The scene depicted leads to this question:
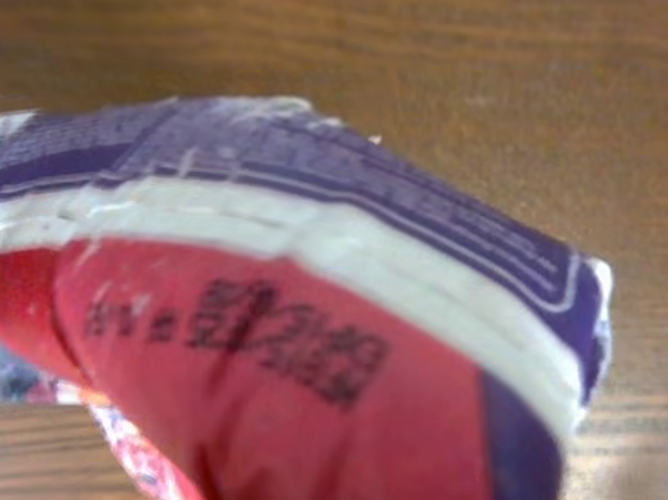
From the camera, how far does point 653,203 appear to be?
0.207 metres

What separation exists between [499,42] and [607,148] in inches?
2.47

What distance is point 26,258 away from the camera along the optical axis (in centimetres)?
9.1

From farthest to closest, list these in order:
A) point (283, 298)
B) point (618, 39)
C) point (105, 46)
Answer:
1. point (618, 39)
2. point (105, 46)
3. point (283, 298)

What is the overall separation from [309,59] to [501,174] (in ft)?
0.284

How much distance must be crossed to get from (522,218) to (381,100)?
0.243ft

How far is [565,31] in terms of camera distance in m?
0.192

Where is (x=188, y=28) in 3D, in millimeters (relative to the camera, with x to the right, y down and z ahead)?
(-51, -78, 175)

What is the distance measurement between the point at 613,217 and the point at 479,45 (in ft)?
0.298

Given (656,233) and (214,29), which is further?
(656,233)

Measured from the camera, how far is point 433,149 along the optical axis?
19.2cm

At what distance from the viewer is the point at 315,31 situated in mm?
181

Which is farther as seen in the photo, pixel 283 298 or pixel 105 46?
pixel 105 46

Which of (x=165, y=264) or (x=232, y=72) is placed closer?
(x=165, y=264)

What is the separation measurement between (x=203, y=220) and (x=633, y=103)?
19.6 cm

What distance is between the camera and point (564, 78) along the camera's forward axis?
0.195 meters

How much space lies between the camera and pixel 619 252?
207 mm

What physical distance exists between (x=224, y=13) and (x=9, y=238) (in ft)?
0.384

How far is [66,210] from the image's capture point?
3.63 inches

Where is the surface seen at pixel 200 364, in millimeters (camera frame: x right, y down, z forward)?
(-17, 15, 65)

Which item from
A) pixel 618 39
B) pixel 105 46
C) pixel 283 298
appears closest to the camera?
pixel 283 298

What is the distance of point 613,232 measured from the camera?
8.10 inches

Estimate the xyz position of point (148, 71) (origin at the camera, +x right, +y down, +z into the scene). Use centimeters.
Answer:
(-6.5, -6.3, 17.5)
